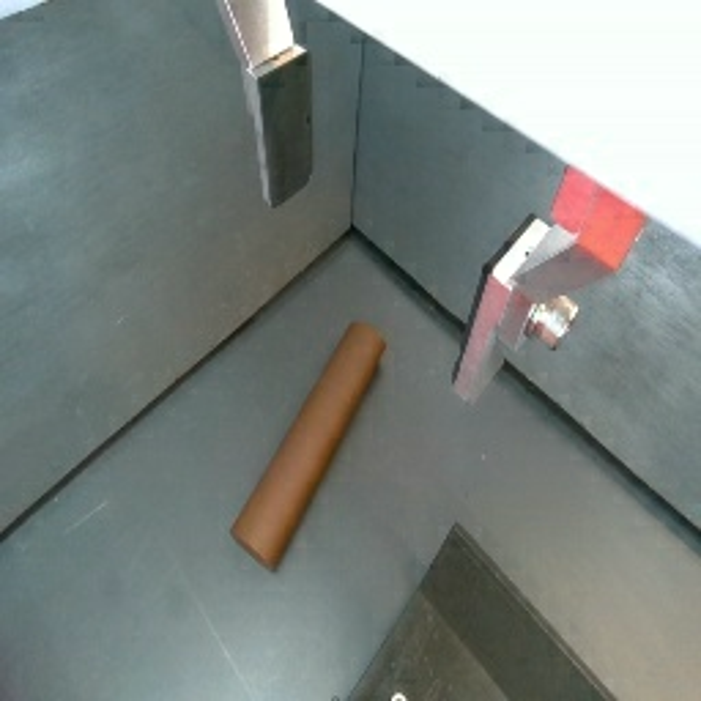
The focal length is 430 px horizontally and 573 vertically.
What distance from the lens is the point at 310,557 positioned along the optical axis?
0.912ft

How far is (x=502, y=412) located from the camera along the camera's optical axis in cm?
32.7

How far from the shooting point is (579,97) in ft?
0.21

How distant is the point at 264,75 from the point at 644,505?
1.041ft

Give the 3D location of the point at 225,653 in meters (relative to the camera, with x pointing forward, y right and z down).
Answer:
(0.252, -0.069, 0.133)

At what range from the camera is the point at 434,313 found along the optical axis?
1.221 feet

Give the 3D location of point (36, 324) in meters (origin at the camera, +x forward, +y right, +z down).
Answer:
(0.284, -0.204, -0.015)

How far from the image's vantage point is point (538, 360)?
32.5cm

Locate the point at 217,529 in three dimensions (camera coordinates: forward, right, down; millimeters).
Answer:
(286, -83, 89)

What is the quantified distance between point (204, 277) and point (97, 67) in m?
0.13

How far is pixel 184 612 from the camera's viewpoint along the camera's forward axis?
0.26 m

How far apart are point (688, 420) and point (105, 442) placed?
0.40m

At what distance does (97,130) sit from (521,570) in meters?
0.36

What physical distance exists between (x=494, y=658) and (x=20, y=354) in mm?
327

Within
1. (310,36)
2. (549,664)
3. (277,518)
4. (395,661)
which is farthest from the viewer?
(310,36)

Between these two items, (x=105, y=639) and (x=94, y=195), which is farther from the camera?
(x=94, y=195)

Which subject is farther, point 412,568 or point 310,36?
point 310,36

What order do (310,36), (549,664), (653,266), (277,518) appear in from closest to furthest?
(549,664)
(277,518)
(653,266)
(310,36)

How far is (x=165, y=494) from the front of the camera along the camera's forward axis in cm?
29.8

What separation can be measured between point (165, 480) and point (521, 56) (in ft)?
0.98

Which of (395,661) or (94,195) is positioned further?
(94,195)

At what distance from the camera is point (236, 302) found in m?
0.36

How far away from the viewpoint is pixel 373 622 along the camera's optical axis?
0.26 meters
